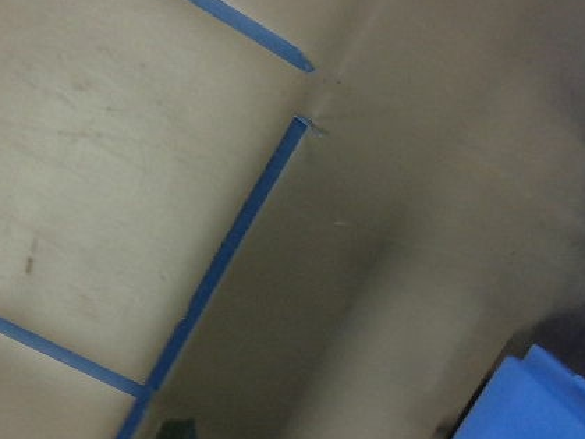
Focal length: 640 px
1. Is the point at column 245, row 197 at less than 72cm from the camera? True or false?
True.
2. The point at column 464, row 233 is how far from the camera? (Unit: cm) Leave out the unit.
40.7
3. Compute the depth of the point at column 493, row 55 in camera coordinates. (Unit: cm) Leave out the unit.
38.4
